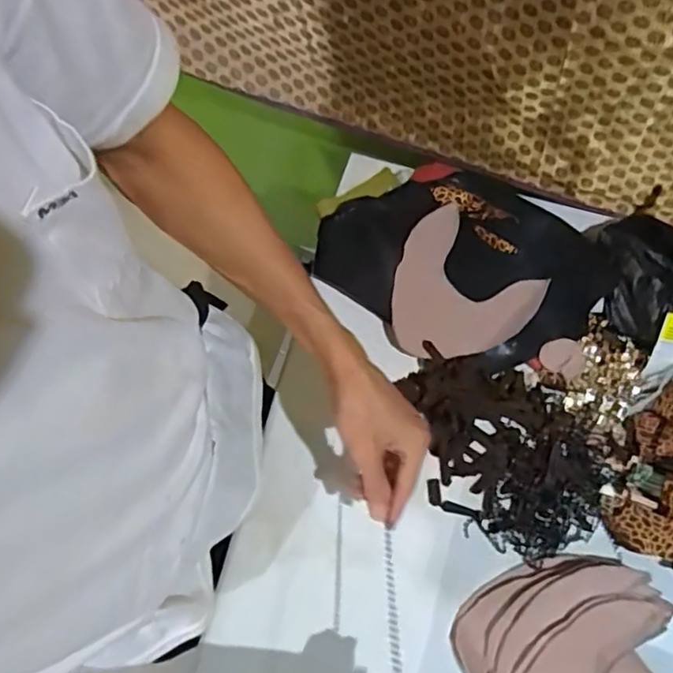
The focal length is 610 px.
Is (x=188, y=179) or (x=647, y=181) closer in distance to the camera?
(x=188, y=179)

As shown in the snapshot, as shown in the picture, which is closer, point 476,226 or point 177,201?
point 177,201

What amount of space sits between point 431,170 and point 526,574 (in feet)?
1.569

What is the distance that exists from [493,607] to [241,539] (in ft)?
0.874

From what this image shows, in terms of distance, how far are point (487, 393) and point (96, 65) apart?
493 millimetres

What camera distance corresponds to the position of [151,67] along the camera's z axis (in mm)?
364

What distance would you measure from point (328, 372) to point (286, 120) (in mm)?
627

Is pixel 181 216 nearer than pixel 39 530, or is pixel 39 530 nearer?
pixel 39 530

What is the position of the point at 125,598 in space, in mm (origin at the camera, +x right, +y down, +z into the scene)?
(-132, 164, 395)

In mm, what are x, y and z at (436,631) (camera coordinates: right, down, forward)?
(102, 298, 617)

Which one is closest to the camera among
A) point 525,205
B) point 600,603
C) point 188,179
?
point 188,179

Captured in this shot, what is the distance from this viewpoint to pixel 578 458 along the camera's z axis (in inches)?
25.31

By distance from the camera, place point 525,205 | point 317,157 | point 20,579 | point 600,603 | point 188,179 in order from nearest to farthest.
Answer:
point 20,579 → point 188,179 → point 600,603 → point 525,205 → point 317,157

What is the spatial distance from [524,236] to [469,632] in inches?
17.01

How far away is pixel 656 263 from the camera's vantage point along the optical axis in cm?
61.9

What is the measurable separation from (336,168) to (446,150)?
0.782 ft

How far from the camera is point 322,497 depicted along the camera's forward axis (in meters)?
0.660

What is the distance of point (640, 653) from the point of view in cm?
61.0

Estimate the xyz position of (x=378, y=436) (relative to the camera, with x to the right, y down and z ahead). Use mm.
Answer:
(35, 83, 507)

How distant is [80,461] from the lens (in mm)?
316

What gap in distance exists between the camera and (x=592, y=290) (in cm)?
65.0

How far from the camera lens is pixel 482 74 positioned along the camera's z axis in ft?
2.251

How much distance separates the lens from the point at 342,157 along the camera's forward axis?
3.289ft
